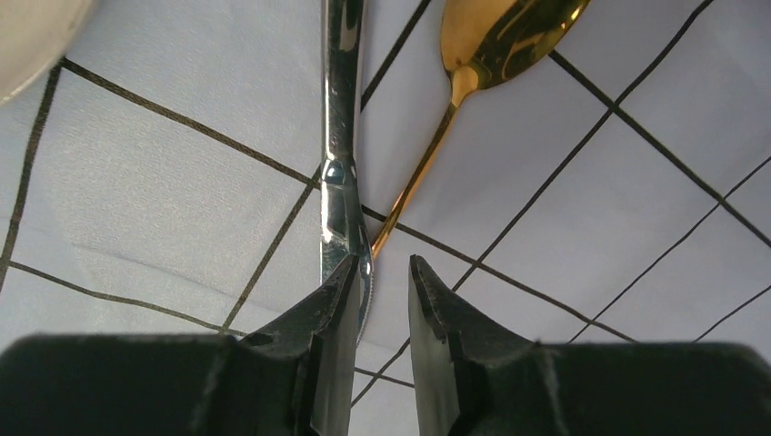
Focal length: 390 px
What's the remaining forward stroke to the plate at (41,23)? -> 0.022 meters
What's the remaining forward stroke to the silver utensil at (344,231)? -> 0.012 meters
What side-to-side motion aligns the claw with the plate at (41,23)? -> left: 0.089 meters
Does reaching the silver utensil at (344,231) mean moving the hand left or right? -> left
